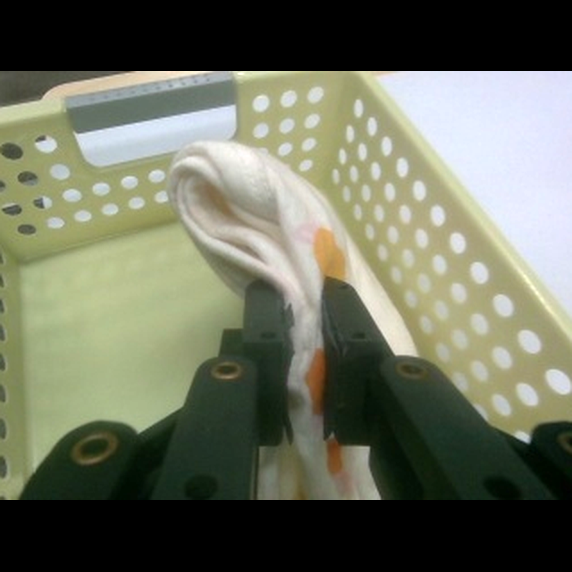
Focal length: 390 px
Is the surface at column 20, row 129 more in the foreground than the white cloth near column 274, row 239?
no
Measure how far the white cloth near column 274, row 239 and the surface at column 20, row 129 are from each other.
13.3 centimetres
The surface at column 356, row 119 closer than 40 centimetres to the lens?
yes
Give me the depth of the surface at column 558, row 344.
13.2 centimetres
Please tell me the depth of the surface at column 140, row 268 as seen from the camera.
21.8 centimetres
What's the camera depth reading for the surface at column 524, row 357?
14.5 centimetres
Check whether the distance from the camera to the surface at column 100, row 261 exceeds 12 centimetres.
yes
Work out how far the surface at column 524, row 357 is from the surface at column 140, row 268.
18.8 centimetres
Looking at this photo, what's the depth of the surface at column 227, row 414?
6.0 centimetres
